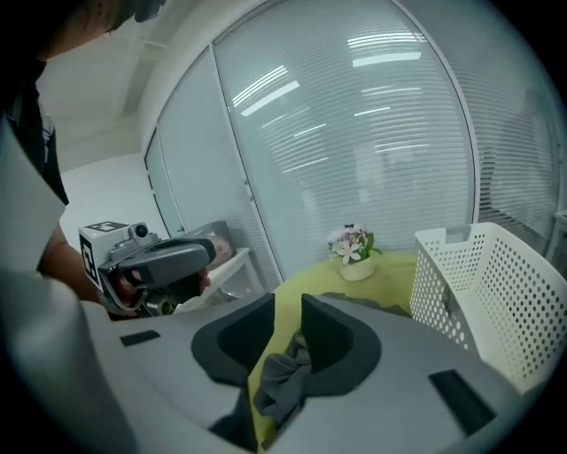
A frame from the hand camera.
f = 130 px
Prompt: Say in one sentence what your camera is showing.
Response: A gripper is held over a table with a yellow-green covering, where dark grey fabric lies near a potted bunch of flowers and a white perforated basket.

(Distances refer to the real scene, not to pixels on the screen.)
Prompt: How far would I have to move to get from the spot at pixel (159, 218) to the spot at pixel (354, 130) in a straight line?
Response: ~102.2 in

Prompt: Which is nearer to us in this shot, the small flower pot at (354, 252) or the spot at pixel (159, 218)?
Response: the small flower pot at (354, 252)

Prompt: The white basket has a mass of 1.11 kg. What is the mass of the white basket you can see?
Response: 1.11 kg

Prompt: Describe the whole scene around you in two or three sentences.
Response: Your gripper's dark fingers are in the foreground, above a yellow-green surface with dark grey fabric on it. A white perforated basket stands to the right and a small pot of flowers sits farther back, in front of glass panels with blinds. On the left, a person is holding another gripper-like device with a black-and-white marker on it.

Prompt: Kindly provide the distance between the small flower pot at (354, 252) and the spot at pixel (179, 144).
Response: ~57.7 in

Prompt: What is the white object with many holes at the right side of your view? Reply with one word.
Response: Basket

Prompt: From the camera, how far is the spot at pixel (402, 223)?
Response: ~18.5 in

